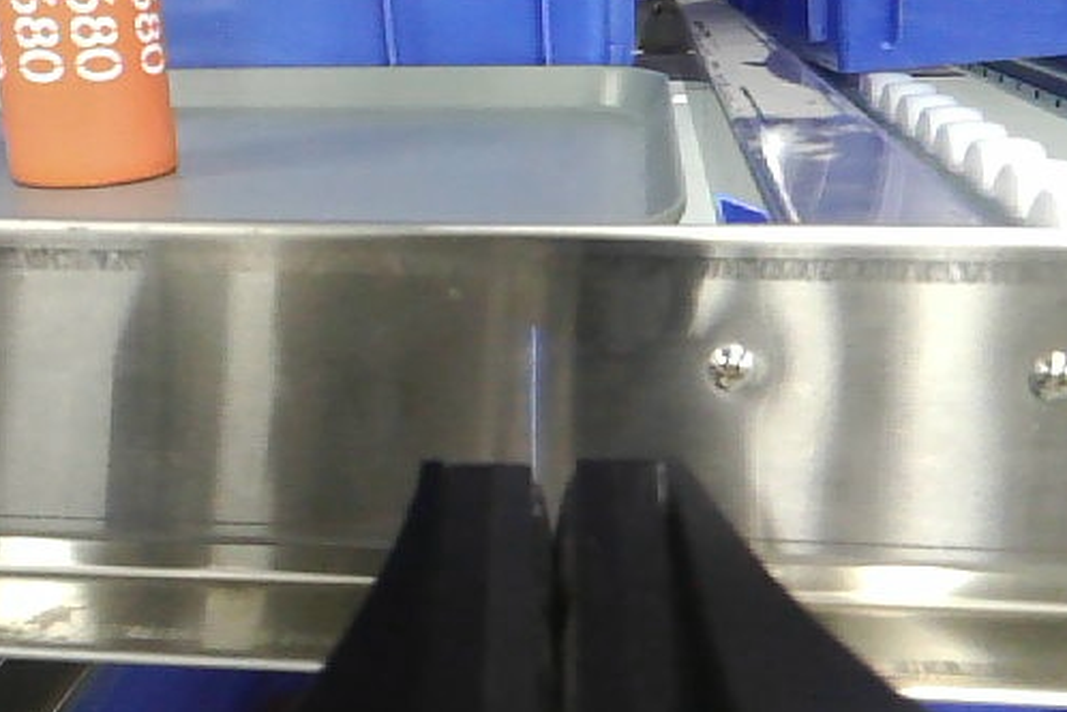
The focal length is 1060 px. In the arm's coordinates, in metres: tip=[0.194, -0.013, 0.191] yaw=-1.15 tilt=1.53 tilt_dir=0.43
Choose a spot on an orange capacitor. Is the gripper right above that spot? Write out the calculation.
Orange capacitor: pixel (71, 31)
Spot straight below the gripper: (542, 508)
Error right in the picture ≈ -0.124 m
Error up in the picture ≈ 0.190 m
Picture right, in the arm's axes = (cos(yaw), sin(yaw)) = (cos(-1.15), sin(-1.15)) = (0.408, -0.913)
Picture up, in the arm's axes = (-sin(yaw), cos(yaw)) = (0.913, 0.408)
Move = error right * picture right + error up * picture up = -0.124 * (0.408, -0.913) + 0.190 * (0.913, 0.408) = (0.123, 0.191) m
Goal = tip + move = (0.194, -0.013) + (0.123, 0.191) = (0.317, 0.178) m
Length of the move = sqrt(0.123^2 + 0.191^2) = 0.227 m
Lined up (within 0.02 m)? 0.227 >= 0.02, so no
